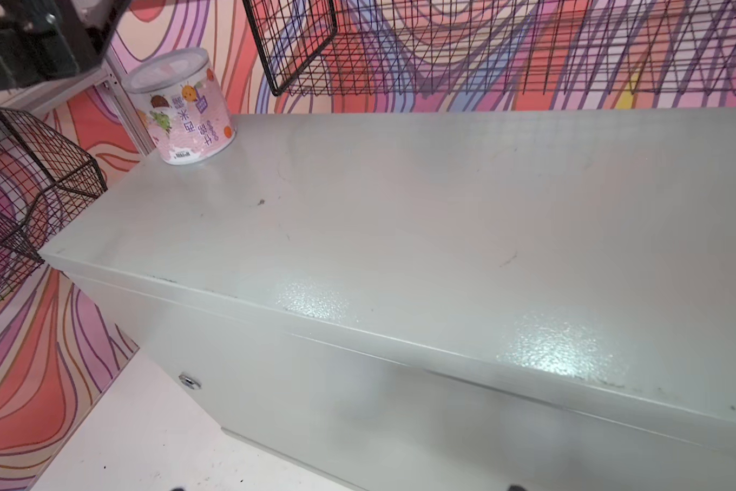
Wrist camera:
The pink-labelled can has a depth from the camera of 29cm.
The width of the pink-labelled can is 7cm.
